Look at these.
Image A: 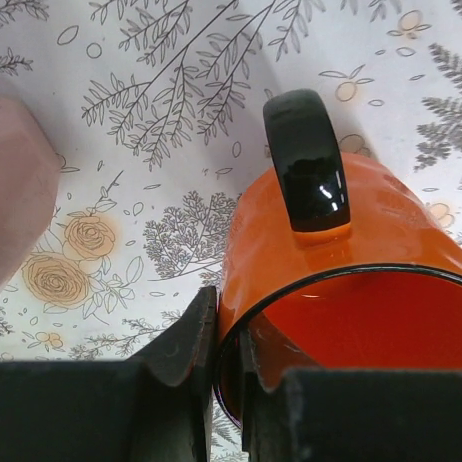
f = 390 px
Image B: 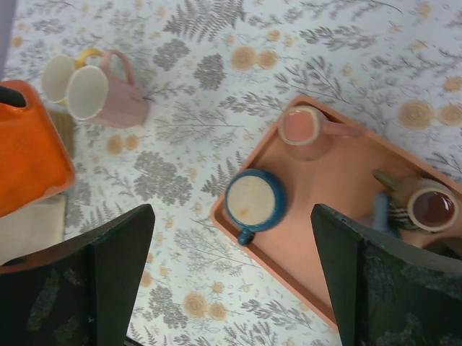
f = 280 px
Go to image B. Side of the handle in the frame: left.
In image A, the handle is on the right.
